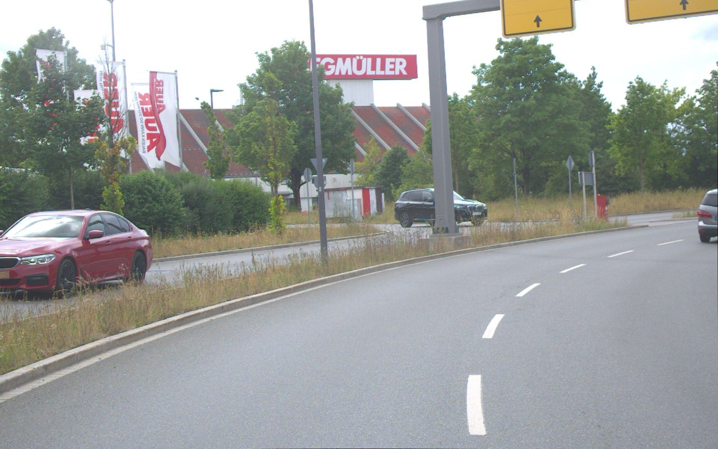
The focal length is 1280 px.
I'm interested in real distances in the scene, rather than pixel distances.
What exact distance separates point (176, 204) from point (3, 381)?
122 ft

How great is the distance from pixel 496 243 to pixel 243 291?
16.5m

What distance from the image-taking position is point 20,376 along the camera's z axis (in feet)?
34.7

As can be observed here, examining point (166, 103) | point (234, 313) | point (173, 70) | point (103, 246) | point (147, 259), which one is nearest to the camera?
point (234, 313)

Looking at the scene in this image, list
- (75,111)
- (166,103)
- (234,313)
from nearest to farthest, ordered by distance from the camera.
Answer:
(234,313) < (75,111) < (166,103)

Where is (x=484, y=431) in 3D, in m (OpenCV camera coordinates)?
(0.87, 1.43, 8.75)

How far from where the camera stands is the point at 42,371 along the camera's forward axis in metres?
11.0

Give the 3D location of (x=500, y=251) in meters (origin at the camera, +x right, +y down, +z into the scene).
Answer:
(3.80, 0.83, 33.70)

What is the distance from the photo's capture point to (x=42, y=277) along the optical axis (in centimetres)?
2185

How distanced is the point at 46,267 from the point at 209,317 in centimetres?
622

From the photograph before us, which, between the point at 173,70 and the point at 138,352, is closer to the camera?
the point at 138,352

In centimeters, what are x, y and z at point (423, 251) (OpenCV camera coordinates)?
(158, 75, 3032)

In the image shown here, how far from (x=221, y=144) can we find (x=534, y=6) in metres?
26.6

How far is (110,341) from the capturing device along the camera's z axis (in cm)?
1345

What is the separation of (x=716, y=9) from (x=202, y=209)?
23645mm

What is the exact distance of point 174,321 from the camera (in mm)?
15341

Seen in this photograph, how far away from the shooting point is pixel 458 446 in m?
8.18

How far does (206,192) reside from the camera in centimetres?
4957

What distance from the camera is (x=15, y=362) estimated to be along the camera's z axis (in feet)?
39.3

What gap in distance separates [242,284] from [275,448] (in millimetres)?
11919

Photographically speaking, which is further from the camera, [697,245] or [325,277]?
[697,245]

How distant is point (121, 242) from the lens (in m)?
23.4

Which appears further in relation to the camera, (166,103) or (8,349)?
(166,103)
